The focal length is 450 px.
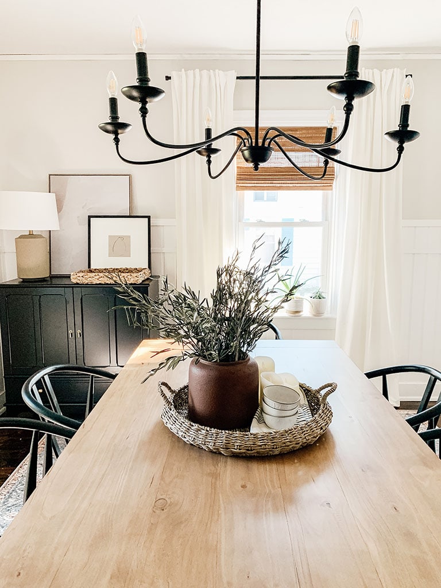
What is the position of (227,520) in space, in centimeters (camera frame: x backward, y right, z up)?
(-93, 1, -47)

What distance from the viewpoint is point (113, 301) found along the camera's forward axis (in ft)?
10.3

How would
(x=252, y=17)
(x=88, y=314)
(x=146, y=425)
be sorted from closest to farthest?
(x=146, y=425)
(x=252, y=17)
(x=88, y=314)

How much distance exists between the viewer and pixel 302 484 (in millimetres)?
1061

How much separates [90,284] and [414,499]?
2.57 meters

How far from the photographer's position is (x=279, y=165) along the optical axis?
11.3ft

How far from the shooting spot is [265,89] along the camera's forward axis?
11.0 feet

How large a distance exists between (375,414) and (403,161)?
2524 mm

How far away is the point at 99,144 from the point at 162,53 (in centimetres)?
80

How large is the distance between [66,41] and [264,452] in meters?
3.09

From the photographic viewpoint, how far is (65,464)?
1.14m

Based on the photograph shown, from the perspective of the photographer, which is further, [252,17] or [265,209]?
[265,209]

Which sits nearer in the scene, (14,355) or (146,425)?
(146,425)

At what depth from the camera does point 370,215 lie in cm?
333

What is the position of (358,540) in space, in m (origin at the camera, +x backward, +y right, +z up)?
(-0.87, 0.27, -0.48)

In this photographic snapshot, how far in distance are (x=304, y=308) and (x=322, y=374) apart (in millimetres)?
1876

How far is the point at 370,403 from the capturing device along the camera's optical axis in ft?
5.06

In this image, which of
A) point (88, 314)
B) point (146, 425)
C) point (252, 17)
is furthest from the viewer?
point (88, 314)

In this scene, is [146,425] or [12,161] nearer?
[146,425]

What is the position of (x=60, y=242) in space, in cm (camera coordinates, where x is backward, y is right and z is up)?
(-346, -123, 40)

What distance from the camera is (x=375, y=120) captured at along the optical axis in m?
3.27

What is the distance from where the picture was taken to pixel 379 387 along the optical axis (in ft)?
11.0

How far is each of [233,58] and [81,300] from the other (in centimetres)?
208
